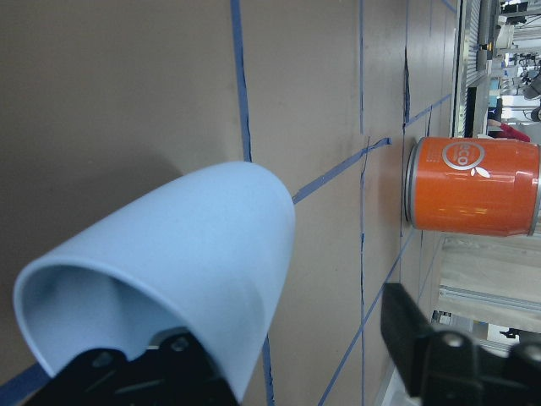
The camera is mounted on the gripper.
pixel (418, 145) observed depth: 28.2in
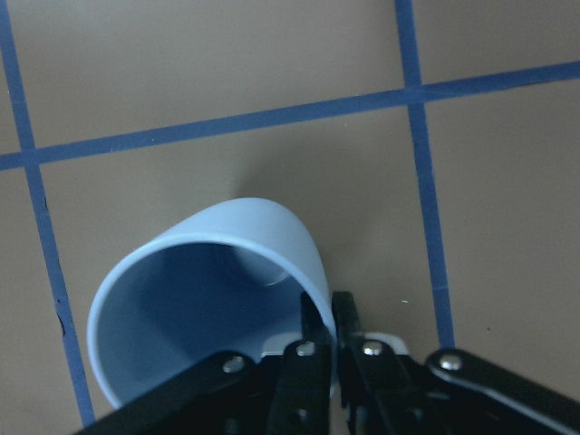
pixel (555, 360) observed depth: 10.2in
